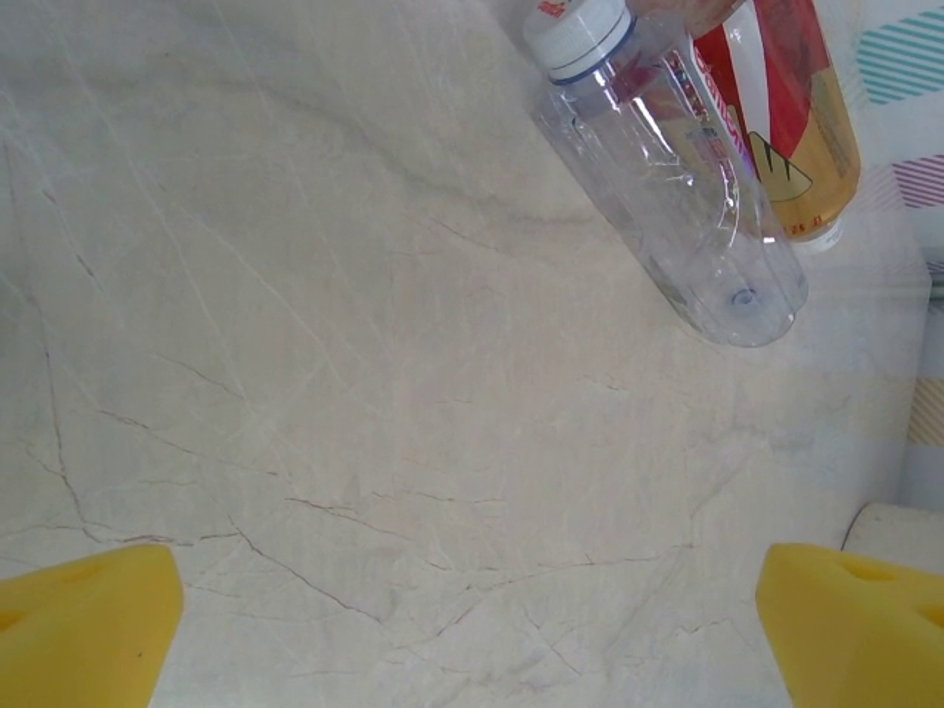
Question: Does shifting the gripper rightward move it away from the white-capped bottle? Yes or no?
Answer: no

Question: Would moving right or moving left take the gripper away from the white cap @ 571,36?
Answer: left

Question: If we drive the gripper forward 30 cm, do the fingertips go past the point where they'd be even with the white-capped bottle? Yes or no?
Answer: yes

